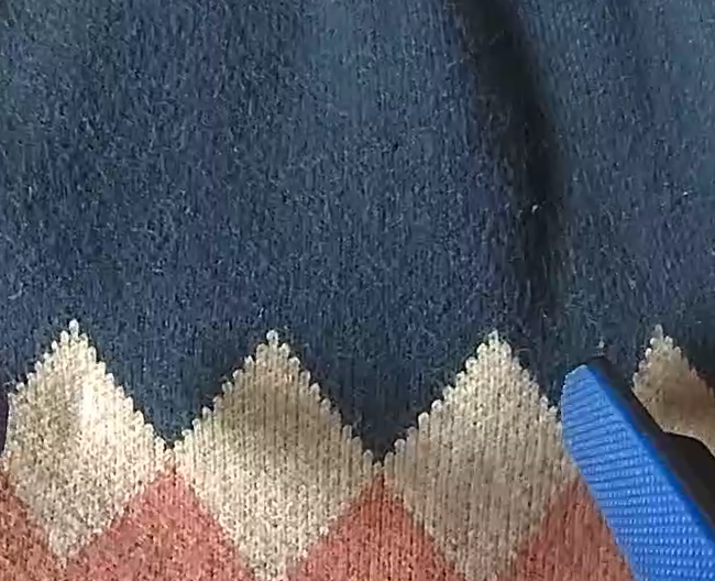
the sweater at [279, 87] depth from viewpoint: 16 centimetres.
